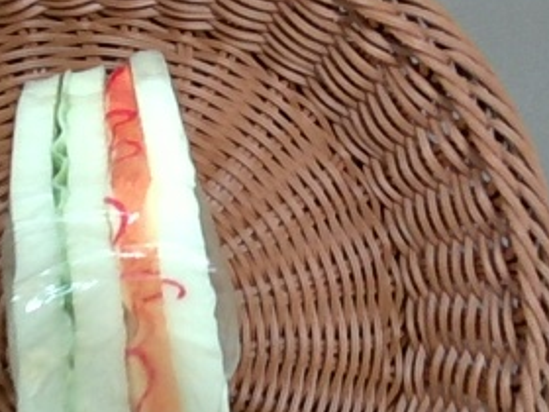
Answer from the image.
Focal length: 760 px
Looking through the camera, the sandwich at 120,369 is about seventeen centimetres away.
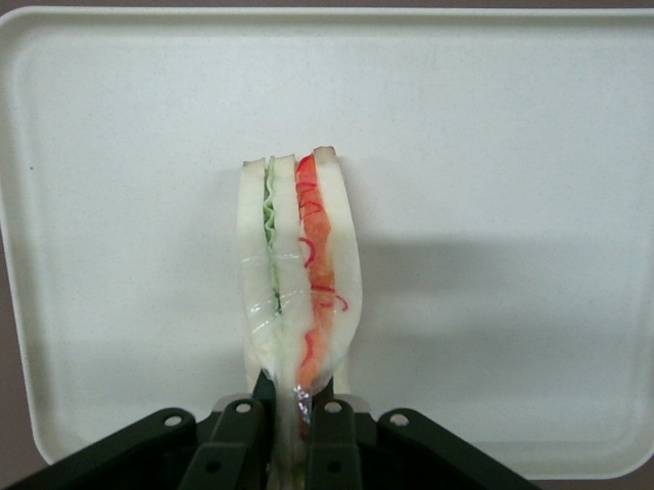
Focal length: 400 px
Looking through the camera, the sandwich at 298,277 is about fifteen centimetres away.
